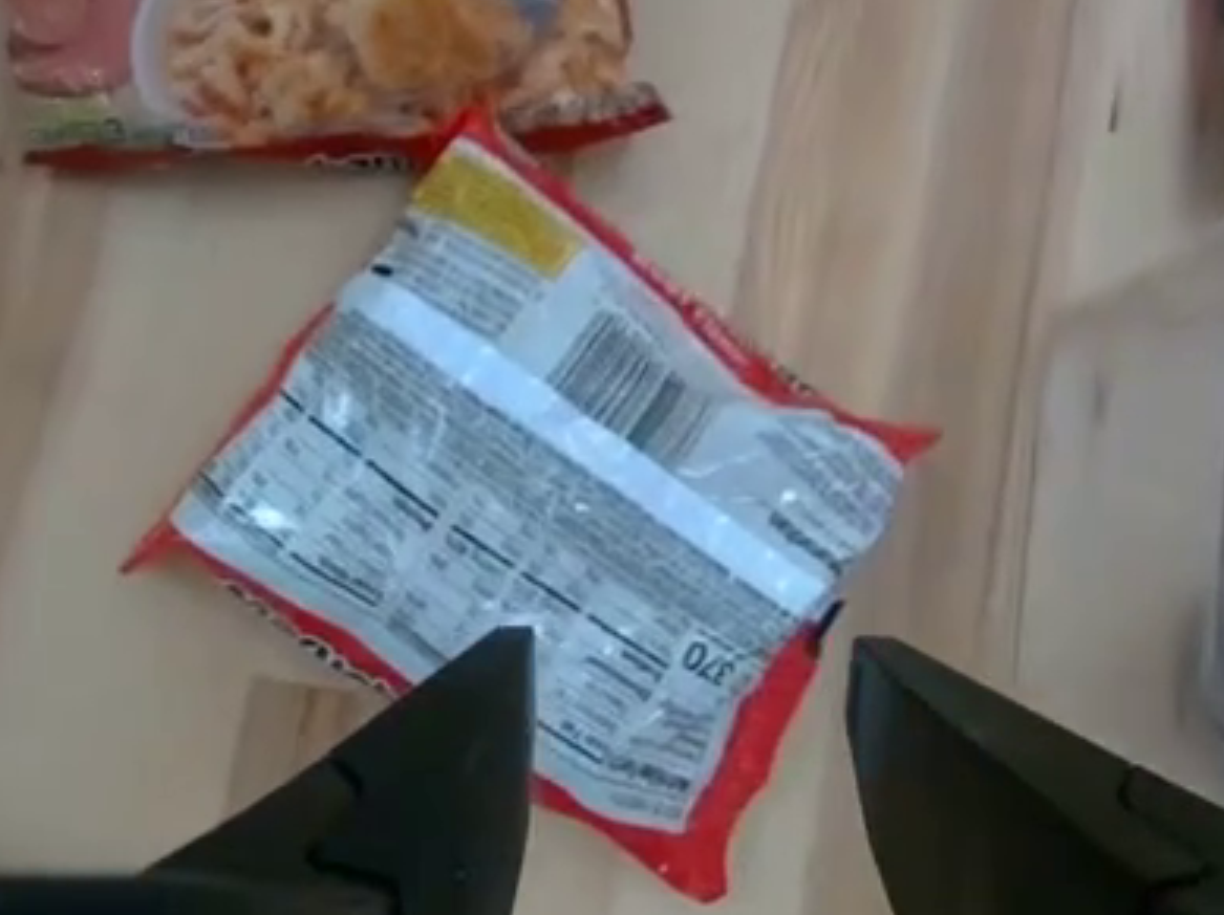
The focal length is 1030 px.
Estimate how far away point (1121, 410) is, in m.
0.265
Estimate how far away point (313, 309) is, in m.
0.223
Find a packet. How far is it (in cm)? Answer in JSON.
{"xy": [297, 45], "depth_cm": 19.6}
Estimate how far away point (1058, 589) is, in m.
0.258
